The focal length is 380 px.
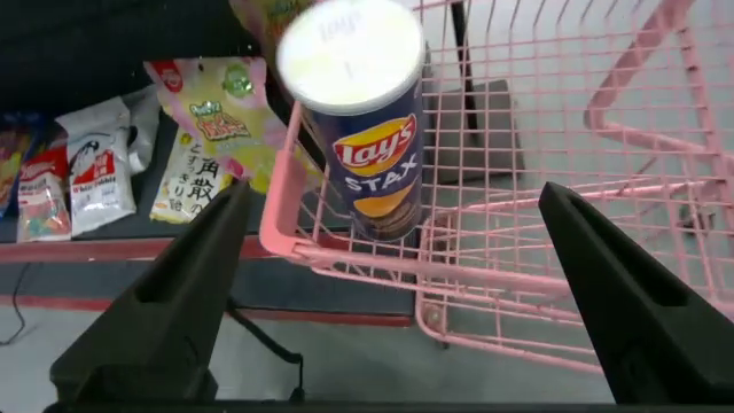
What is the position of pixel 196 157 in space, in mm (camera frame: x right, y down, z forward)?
(-258, -73, 576)

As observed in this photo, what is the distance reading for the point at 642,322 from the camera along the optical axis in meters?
0.077

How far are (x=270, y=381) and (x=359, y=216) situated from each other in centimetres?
86.9

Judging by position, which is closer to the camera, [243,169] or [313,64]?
[313,64]

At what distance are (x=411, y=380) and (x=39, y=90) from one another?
1.004 meters

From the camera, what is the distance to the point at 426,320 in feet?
2.622

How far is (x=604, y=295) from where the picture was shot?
0.091 m

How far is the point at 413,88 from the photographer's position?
0.568 ft

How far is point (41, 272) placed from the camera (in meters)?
1.219

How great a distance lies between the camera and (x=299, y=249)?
0.241 meters

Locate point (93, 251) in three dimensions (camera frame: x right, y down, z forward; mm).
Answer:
(-463, 79, 641)

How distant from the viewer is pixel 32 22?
581 mm

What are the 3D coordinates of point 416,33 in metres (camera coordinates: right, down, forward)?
(0.023, -0.077, 0.170)

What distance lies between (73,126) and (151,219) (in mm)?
251

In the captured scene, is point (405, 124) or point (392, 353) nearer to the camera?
point (405, 124)

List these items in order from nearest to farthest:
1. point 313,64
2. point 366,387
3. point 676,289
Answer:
point 676,289 < point 313,64 < point 366,387

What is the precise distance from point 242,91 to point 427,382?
79.7 centimetres

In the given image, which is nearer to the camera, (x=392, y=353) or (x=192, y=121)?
(x=192, y=121)

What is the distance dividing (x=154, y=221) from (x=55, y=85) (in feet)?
1.253

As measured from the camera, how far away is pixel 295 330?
104.7cm

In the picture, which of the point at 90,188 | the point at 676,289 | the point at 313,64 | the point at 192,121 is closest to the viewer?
the point at 676,289

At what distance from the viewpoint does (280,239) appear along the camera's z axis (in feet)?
0.807

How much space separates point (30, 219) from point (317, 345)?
0.677 m
